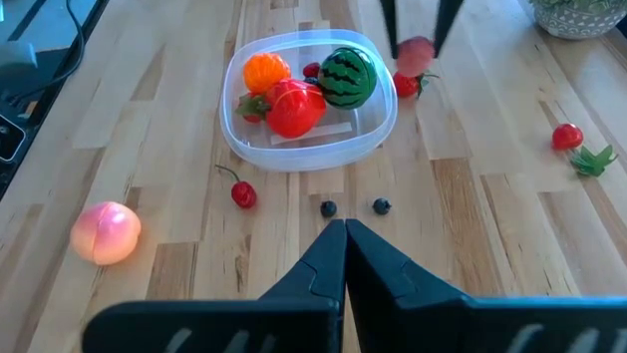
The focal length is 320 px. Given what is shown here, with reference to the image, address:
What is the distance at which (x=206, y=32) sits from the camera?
46.2 centimetres

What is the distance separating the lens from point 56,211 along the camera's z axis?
0.33 meters

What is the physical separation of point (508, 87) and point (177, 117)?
384 millimetres

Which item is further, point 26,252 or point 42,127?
point 42,127

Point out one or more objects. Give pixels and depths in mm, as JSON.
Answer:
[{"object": "tupperware", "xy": [310, 155], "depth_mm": 307}]

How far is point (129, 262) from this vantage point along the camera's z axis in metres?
0.29

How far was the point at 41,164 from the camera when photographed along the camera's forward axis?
359mm

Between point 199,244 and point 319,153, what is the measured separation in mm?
139

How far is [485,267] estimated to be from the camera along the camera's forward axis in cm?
27.6

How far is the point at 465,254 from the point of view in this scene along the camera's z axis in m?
0.28

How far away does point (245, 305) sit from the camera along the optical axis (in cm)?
3.6

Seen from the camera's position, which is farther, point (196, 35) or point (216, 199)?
point (196, 35)

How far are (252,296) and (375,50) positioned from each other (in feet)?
1.06

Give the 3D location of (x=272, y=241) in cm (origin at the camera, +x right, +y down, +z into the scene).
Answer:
(-3.7, 5.9, 29.4)

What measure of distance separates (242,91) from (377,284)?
1.168ft

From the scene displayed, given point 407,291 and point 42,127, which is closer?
point 407,291

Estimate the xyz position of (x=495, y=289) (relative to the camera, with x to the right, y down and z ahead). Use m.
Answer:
(0.152, 0.095, 0.268)

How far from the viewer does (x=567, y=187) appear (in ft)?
1.01
